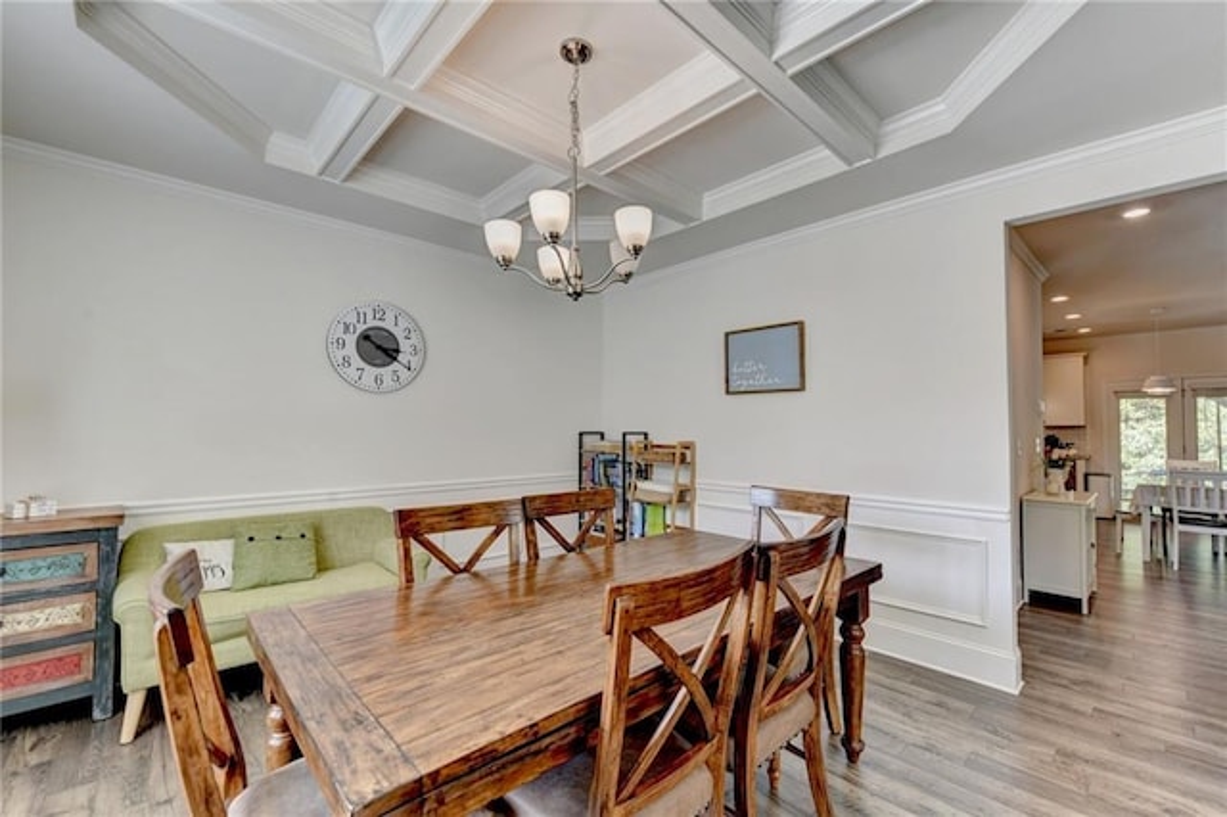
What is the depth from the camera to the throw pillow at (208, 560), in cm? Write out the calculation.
Opposite edges: (165, 560), (233, 560)
Physical size across the view: about 35.0 cm
Apparent size = 233 - 165 = 68 px
Focal length: about 550 px
Depth = focal length * physical size / apparent size = 550 * 35.0 / 68 = 283.1 cm
